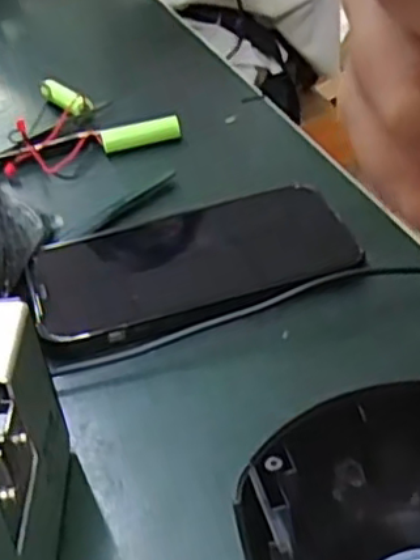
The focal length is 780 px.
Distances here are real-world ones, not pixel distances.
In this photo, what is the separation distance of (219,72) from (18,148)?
0.651 feet

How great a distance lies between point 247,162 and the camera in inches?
18.90

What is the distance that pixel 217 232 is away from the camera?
0.409 m

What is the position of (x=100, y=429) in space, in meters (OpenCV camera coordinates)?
(-0.046, 0.063, 0.323)

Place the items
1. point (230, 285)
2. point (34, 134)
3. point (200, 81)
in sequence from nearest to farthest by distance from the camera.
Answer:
point (230, 285) < point (34, 134) < point (200, 81)

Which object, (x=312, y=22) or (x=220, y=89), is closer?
(x=220, y=89)

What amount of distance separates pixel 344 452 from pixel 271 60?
2.628 feet

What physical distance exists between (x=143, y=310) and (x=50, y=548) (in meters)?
0.127

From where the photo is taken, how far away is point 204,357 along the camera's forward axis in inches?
13.93

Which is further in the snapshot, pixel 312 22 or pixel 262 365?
pixel 312 22

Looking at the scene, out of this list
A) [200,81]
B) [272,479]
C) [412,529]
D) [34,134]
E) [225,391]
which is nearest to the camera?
[272,479]

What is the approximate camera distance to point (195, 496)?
0.952 ft

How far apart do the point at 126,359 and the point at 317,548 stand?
0.138m

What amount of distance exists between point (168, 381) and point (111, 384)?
0.026m

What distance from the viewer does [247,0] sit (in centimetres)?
91.4

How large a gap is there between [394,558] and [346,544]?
0.040 metres

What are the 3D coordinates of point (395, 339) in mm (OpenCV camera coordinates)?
(82, 27, 343)

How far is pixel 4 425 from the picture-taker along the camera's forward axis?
9.17 inches

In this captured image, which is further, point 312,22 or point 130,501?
point 312,22

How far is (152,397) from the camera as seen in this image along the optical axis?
0.340m

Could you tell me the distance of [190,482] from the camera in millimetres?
296

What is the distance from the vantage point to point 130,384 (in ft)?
1.143

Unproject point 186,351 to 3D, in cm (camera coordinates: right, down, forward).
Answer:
(-1.1, 3.3, 35.6)
